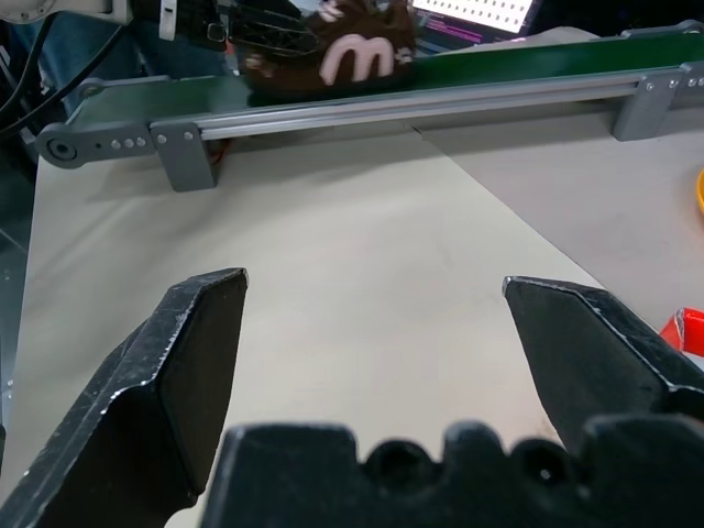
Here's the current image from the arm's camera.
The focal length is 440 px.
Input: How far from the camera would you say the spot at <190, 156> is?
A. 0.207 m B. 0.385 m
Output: B
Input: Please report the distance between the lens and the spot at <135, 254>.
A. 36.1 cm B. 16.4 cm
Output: A
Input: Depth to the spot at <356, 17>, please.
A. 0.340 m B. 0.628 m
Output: A
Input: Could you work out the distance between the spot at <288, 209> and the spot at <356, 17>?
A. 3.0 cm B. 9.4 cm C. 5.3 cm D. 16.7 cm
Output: D
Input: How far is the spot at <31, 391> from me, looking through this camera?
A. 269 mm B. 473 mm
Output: A
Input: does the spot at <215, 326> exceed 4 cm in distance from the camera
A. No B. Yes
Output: B
